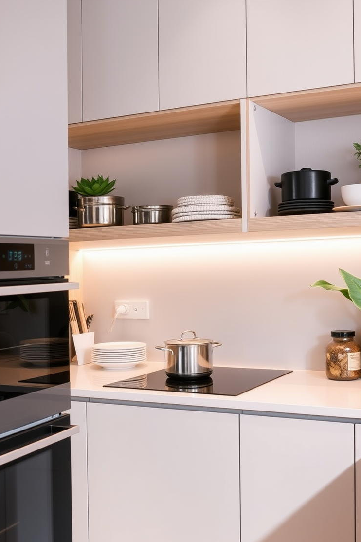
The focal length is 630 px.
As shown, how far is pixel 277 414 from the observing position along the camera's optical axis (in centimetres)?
188

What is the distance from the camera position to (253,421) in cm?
190

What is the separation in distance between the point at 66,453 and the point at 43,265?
0.47 m

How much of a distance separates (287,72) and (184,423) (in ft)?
3.97

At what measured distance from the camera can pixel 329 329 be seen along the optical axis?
2.43 metres

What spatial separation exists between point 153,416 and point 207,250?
0.85 meters

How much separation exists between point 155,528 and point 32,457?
0.80 m

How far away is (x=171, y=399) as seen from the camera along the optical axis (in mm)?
2017

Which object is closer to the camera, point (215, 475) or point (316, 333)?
point (215, 475)

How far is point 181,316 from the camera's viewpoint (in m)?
2.72

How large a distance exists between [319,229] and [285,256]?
0.39 metres

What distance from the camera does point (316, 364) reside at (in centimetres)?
244

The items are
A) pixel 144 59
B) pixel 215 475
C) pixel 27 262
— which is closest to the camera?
pixel 27 262

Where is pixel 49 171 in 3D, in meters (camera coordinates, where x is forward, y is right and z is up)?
(1.46, -0.30, 0.23)

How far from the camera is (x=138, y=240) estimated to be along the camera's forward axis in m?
2.54

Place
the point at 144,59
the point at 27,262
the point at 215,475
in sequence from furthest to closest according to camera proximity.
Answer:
the point at 144,59, the point at 215,475, the point at 27,262

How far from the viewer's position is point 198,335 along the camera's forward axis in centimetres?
267

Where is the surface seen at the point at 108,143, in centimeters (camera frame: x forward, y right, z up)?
(284, -32, 57)

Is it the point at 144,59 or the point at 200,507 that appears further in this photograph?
the point at 144,59

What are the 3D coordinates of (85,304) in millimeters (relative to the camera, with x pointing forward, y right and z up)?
(2948, -440, -154)

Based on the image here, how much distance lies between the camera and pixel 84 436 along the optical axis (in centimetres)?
217

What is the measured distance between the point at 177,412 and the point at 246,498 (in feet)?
1.12

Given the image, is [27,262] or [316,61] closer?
[27,262]
